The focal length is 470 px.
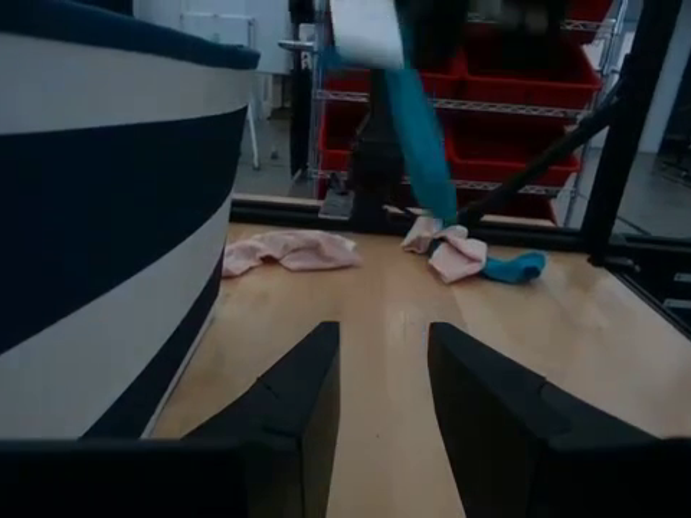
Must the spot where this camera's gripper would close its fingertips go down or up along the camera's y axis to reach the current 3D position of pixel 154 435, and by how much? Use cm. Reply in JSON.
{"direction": "down", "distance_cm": 10.2}

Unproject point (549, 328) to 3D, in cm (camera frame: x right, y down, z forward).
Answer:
(22.1, 7.6, 50.4)

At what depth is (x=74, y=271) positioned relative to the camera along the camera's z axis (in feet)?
0.536

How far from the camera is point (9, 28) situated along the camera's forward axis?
112 millimetres

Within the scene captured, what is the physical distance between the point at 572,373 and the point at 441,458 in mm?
182

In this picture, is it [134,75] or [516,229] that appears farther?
[516,229]

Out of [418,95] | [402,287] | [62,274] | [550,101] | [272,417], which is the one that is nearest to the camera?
[272,417]

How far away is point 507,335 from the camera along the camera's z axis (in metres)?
0.484

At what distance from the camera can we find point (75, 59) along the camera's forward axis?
0.135 m

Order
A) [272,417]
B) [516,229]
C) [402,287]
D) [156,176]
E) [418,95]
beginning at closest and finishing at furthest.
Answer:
[272,417]
[156,176]
[418,95]
[402,287]
[516,229]

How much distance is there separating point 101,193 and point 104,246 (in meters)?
0.023

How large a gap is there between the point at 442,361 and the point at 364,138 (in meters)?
0.640

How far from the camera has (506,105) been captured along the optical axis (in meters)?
2.169

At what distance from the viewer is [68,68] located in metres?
0.133

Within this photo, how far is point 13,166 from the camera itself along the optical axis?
125mm

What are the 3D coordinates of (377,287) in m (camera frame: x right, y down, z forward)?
(0.040, 0.035, 0.574)

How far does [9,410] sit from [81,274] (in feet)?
0.163

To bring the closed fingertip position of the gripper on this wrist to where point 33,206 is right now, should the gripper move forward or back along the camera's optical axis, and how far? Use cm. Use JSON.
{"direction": "forward", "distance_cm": 2.7}

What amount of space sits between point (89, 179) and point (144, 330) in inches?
4.12

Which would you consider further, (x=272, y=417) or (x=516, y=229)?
(x=516, y=229)

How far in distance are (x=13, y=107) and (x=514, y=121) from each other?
2395mm

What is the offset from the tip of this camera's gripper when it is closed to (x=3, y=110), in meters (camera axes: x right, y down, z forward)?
(-0.097, -0.058, 0.008)

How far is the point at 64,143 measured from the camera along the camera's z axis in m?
0.140

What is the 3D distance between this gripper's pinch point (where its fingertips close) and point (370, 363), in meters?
0.320

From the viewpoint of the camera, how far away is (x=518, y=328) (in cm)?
49.9

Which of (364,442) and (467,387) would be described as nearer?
(467,387)

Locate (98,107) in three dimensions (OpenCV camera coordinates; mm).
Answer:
(-80, -49, 150)
